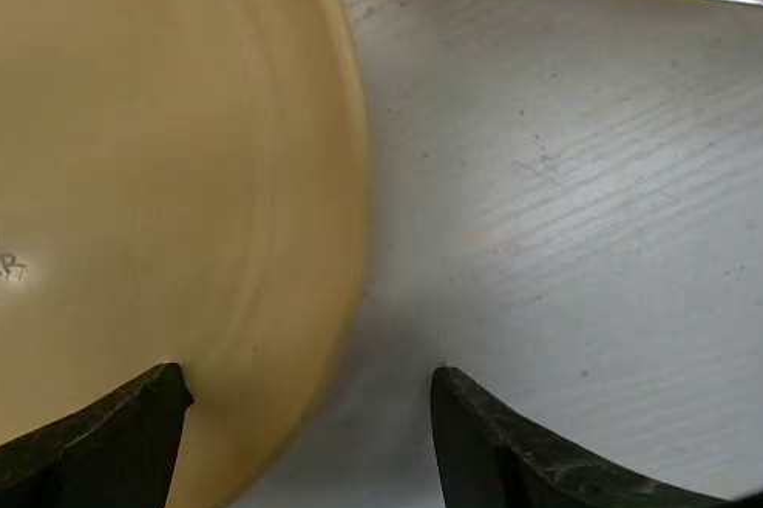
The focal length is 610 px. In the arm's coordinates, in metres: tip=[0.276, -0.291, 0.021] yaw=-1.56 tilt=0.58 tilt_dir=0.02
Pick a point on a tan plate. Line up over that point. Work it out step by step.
Tan plate: pixel (107, 147)
Spot straight below the gripper: (304, 379)
Offset right in the image ≈ -0.042 m
Offset up in the image ≈ 0.055 m
Image right, in the arm's axes = (cos(yaw), sin(yaw)) = (cos(-1.56), sin(-1.56)) = (0.011, -1.000)
Image up, in the arm's axes = (-sin(yaw), cos(yaw)) = (1.000, 0.011)
Move = offset right · image right + offset up · image up = -0.042 · (0.011, -1.000) + 0.055 · (1.000, 0.011) = (0.055, 0.043) m
Goal = tip + move = (0.276, -0.291) + (0.055, 0.043) = (0.331, -0.248) m
Distance to move = √(0.055² + 0.043²) = 0.070 m
Already lined up (within 0.02 m)? 0.070 ≥ 0.02, so no
